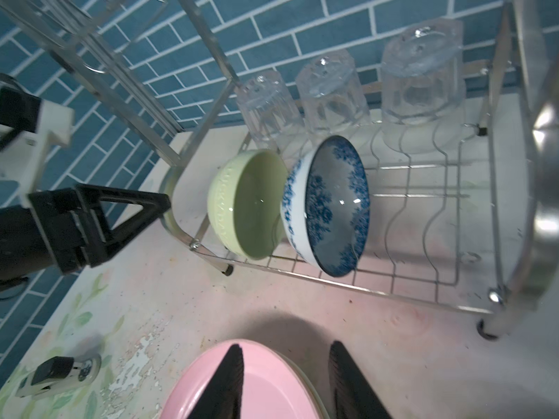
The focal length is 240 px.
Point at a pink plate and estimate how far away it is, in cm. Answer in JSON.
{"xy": [275, 395], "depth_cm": 23.2}
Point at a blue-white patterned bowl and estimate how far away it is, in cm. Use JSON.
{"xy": [326, 195], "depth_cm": 26.5}
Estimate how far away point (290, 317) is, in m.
0.290
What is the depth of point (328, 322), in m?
0.268
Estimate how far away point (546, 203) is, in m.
0.111
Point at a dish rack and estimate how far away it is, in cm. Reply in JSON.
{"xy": [431, 264], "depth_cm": 25.0}
